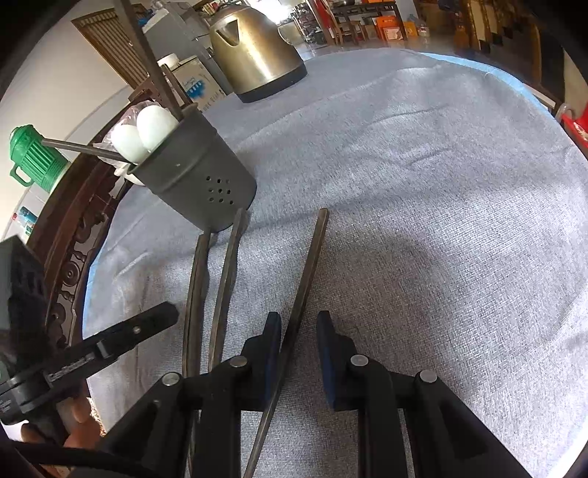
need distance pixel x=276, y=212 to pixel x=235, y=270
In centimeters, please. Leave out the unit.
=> 5.6
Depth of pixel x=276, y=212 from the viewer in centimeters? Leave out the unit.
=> 17.8
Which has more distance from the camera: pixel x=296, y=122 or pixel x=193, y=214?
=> pixel x=296, y=122
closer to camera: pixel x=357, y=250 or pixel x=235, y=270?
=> pixel x=357, y=250
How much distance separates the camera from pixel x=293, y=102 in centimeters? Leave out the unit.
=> 27.5
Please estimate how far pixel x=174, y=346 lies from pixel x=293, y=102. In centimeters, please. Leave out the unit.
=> 34.1
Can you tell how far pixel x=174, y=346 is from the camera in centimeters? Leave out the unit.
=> 16.0
